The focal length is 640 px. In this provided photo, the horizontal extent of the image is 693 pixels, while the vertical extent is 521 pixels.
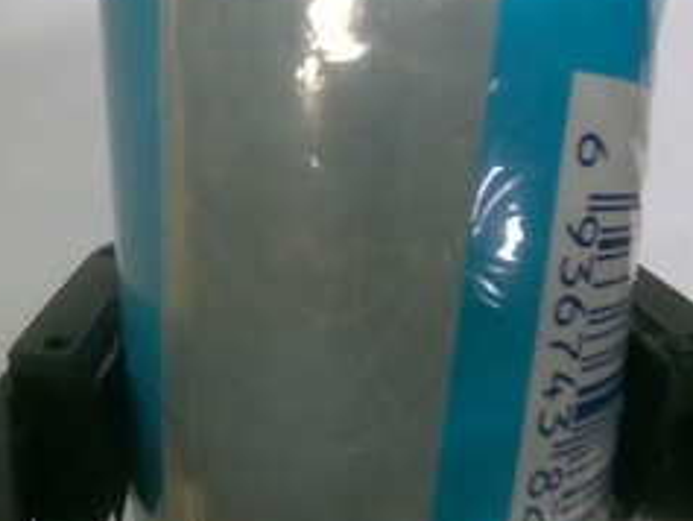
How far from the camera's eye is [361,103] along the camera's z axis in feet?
0.174

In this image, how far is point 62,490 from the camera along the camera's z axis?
70mm

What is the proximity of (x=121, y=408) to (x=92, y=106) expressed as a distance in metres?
0.184

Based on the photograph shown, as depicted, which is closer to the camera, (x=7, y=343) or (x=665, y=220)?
(x=7, y=343)

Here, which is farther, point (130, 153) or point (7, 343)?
point (7, 343)

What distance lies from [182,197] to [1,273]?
19.9cm

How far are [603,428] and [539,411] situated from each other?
11mm

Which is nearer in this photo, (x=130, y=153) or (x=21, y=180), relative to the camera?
(x=130, y=153)

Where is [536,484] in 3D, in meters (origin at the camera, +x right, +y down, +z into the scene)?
(0.019, 0.023, 0.068)

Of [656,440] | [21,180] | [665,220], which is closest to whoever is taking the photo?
[656,440]

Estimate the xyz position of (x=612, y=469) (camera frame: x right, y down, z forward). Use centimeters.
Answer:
(3.1, 2.4, 7.7)

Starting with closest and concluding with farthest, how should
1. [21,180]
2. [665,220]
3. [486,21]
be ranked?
[486,21] → [21,180] → [665,220]

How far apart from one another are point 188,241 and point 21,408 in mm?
27

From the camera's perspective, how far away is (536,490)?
6.8cm

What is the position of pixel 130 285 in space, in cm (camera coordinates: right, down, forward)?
(-2.5, 0.3, 7.0)

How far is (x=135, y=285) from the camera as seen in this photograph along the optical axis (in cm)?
6.9

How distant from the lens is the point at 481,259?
0.059m

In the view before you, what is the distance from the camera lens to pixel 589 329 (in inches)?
2.58

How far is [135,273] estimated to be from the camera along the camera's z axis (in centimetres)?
6.9

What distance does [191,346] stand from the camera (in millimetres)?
64

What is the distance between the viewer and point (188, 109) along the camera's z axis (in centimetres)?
5.6

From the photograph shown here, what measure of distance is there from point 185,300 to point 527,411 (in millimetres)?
36
